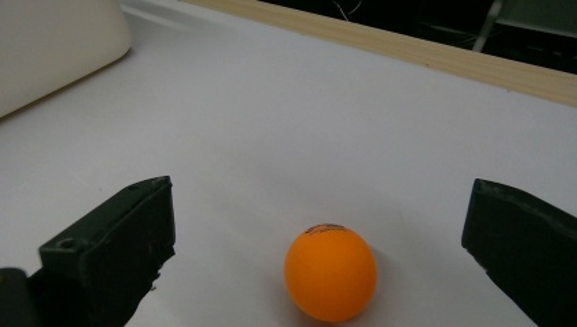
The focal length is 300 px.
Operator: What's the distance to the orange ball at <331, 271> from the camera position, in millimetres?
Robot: 117 mm.
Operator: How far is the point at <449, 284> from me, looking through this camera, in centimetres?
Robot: 14.1 cm.
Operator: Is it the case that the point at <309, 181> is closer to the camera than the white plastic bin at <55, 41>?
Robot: Yes.
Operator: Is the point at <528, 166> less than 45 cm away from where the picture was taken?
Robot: Yes.
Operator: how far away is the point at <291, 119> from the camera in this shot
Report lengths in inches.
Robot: 8.9 in.
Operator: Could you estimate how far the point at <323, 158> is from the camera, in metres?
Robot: 0.197 m.
